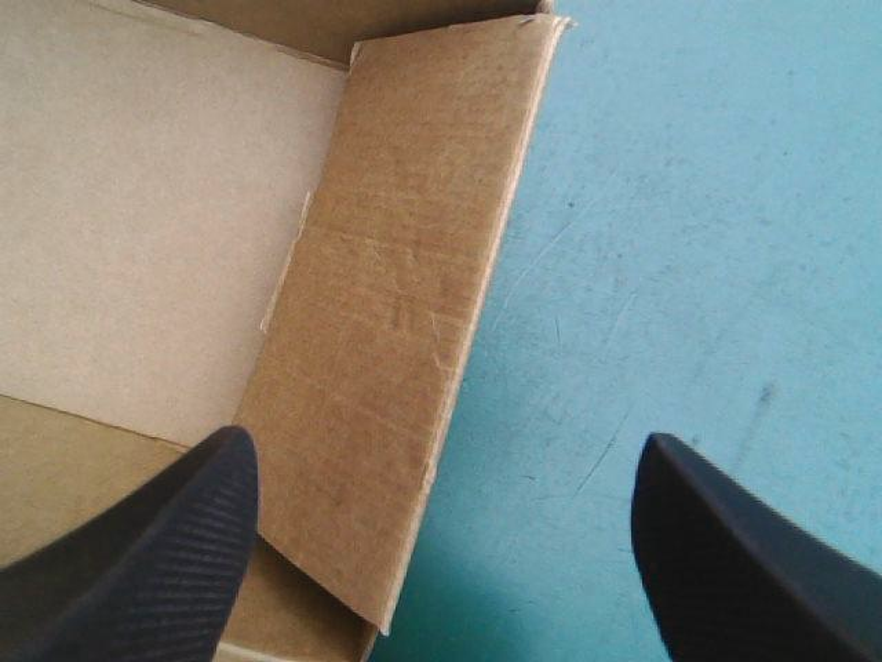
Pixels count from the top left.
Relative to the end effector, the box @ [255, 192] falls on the left.
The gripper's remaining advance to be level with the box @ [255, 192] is 18.5cm.
